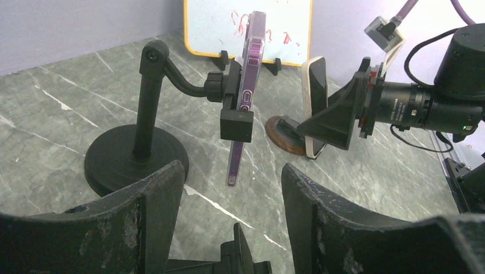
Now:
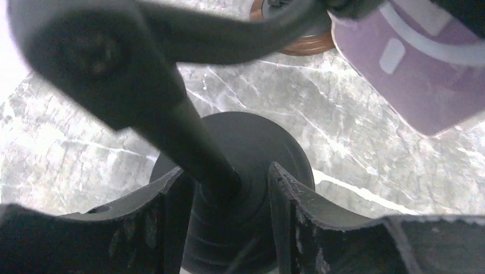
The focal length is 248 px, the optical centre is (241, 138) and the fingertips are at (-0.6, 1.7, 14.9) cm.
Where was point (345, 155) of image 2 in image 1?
[210, 185]
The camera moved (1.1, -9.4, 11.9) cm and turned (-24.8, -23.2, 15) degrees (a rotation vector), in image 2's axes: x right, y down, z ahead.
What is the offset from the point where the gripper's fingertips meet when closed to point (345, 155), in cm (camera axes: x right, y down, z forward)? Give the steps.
In image 1: (210, 185)
Lens distortion: small
With the camera's turn undone = (210, 185) rotated by (24.8, 23.2, -15) degrees = (312, 68)
Disparity in y = 68 - 155 = -87 px
Pixels from centre = 68 - 138 = -70 px
Depth = (focal length * move down - pixels from centre * move ahead) / disparity = (248 * (-9.4) - (-70) * 11.9) / (-87) = (-2331.2 - (-833)) / (-87) = -1498.2 / (-87) = 17.2 cm
Right of the camera = (x - centre x) * depth / focal length = (345 - 241) * 17.2 / 248 = 7.2 cm
Down from the camera = (y - centre y) * depth / focal length = (155 - 138) * 17.2 / 248 = 1.2 cm
Offset = (right, down, depth) - fingertips = (7.2, 1.2, 17.2) - (-0.6, 1.7, 14.9) = (7.8, -0.5, 2.3) cm
Would the fingertips close on that exact spot? no
